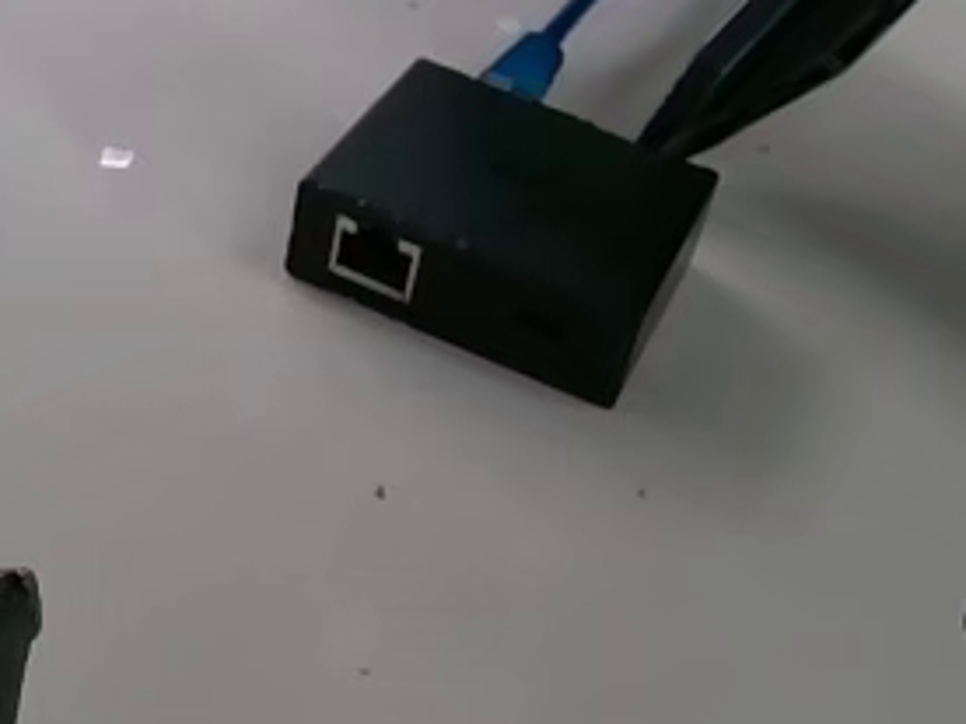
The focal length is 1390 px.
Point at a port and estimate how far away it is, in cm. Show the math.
Pixel: (372, 264)
Edge pixels: (334, 245), (415, 277)
Span in the image = sqrt((415 - 334)**2 + (277 - 245)**2) = 87 px
Real span ~ 1.4 cm
Distance from the camera = focal length * real span / span in the image = 1390 * 1.4 / 87 = 22.4 cm
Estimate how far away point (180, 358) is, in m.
0.206
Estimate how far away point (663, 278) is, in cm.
21.1
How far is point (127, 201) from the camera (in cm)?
22.8
